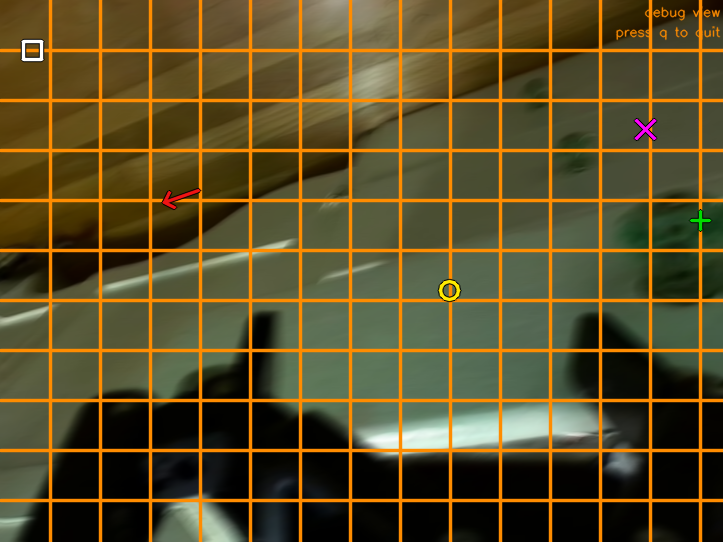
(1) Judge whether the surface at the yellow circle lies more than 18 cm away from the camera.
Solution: Yes.
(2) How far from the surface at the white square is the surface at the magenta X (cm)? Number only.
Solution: 96.9
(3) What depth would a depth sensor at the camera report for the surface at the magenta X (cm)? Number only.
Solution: 52.6
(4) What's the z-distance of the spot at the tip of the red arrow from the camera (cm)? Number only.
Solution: 106.4
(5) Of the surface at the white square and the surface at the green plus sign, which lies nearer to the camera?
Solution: surface at the green plus sign
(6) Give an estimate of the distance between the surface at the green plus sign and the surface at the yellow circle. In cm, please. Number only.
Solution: 25.0
